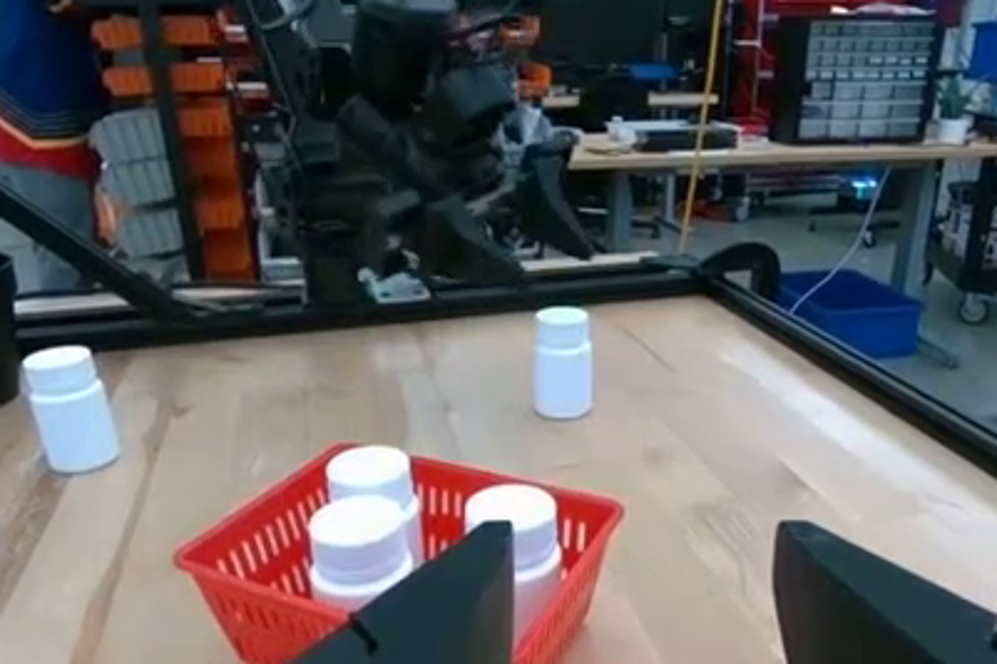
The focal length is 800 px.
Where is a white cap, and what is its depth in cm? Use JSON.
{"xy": [369, 471], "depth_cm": 34.2}
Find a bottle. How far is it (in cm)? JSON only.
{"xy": [70, 409], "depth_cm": 46.6}
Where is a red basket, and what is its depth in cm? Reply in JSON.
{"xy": [225, 555], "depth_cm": 32.9}
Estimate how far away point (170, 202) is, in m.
2.477
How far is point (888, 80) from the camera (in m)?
2.509
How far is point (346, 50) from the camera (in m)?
0.553
